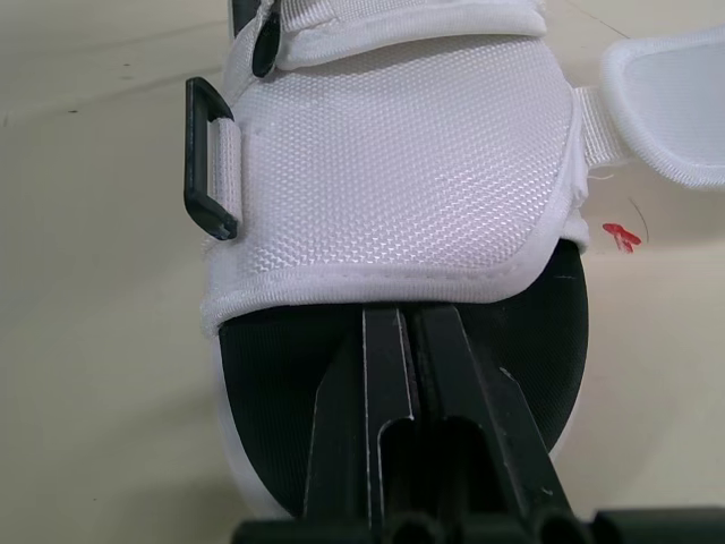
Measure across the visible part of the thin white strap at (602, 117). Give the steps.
Real size ≈ 1.8 cm
Edges: (599, 91), (610, 165)
Apparent size = √((610 − 599)² + (165 − 91)²) = 75 px
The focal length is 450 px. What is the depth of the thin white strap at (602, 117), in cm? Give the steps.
Distance = focal length × real size ÷ apparent size = 450 × 1.8 ÷ 75 = 10.8 cm
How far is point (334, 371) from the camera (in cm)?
6.9
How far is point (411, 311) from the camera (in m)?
0.080
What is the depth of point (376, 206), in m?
0.091
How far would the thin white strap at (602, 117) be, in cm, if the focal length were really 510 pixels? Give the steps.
Distance = focal length × real size ÷ apparent size = 510 × 1.8 ÷ 75 = 12.2 cm
